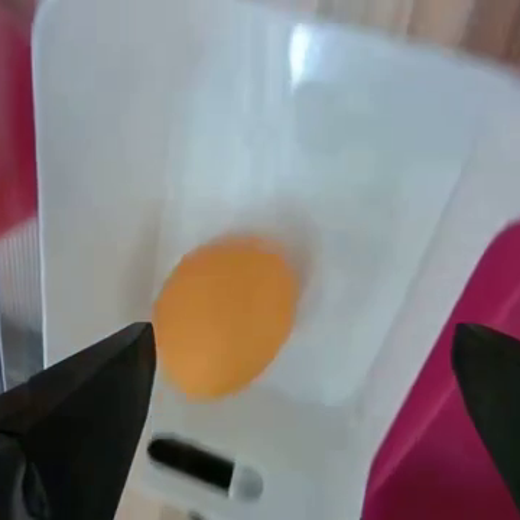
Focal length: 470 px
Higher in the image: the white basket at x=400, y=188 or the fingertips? The white basket at x=400, y=188
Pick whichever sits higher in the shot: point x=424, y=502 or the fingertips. The fingertips
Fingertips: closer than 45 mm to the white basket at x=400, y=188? No
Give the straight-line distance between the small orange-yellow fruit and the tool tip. Around 84 mm
